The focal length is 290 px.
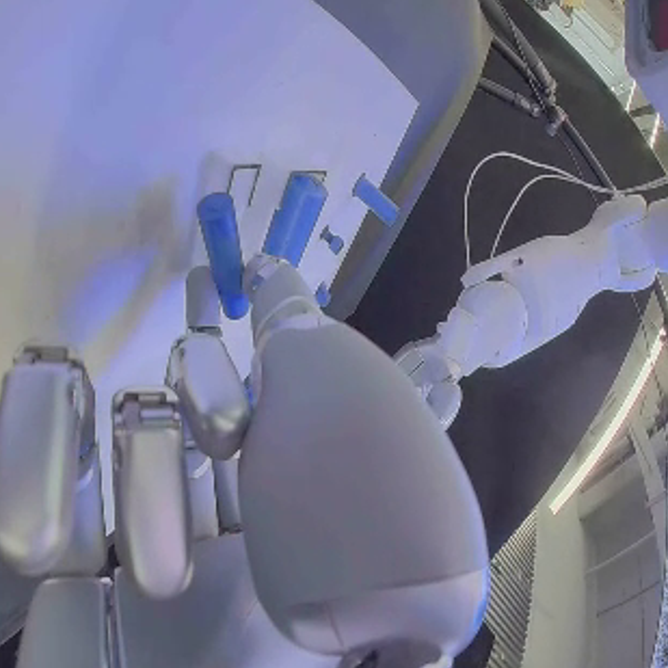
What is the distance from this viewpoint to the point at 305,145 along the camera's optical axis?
164 millimetres

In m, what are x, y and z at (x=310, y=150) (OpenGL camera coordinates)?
(-0.011, 0.092, -0.171)

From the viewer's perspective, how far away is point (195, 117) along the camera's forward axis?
0.295 feet

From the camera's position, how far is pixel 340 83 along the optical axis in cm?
15.4

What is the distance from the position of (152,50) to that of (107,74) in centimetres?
1.6

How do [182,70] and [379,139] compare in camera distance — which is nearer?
[182,70]

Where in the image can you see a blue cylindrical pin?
(221,254)

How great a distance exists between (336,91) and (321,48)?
0.110ft

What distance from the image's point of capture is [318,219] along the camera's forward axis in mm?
237

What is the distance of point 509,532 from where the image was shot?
3.325 feet

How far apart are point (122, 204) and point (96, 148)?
0.022 m

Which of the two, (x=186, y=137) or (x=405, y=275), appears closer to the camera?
(x=186, y=137)

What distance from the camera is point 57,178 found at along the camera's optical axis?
55 mm

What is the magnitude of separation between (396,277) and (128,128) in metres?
0.804

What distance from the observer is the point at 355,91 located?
0.175 metres

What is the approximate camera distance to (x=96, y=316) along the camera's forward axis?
9.5cm

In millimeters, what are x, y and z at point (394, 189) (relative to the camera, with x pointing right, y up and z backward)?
(97, 175, -431)

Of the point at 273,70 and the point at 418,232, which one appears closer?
the point at 273,70
